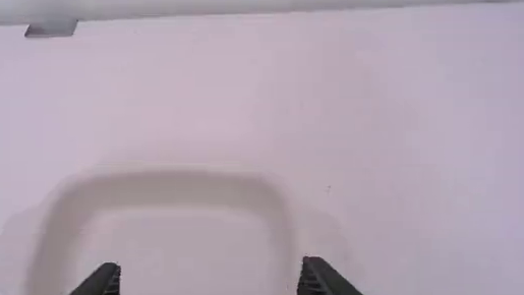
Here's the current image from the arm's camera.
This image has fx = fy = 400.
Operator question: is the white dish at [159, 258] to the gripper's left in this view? yep
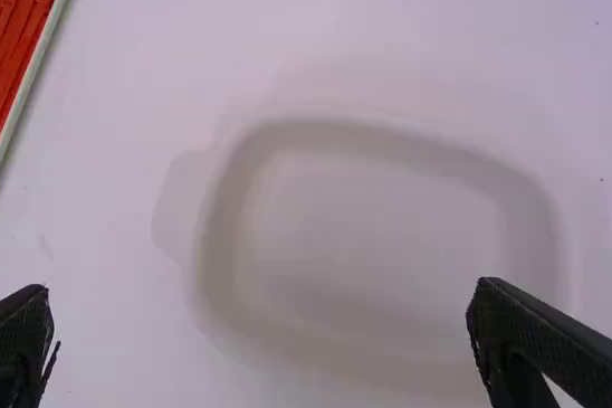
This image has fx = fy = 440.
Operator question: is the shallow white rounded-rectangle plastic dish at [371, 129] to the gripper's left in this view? nope
